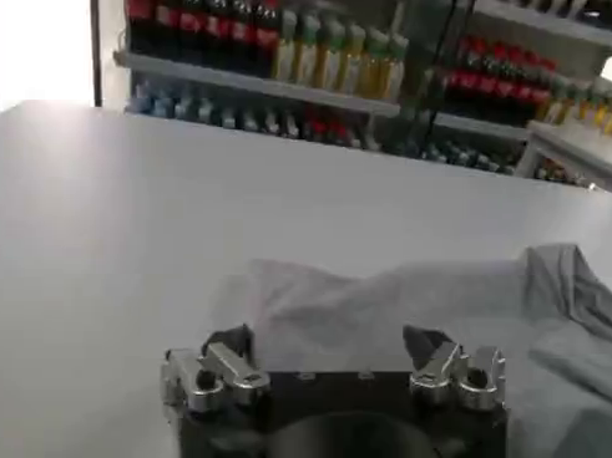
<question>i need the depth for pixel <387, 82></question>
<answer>133.6 cm</answer>
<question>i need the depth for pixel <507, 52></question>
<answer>142.0 cm</answer>
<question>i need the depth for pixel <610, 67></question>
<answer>173.9 cm</answer>
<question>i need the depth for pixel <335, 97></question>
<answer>131.0 cm</answer>
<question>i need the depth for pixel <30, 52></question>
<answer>166.9 cm</answer>
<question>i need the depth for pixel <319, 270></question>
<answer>33.0 cm</answer>
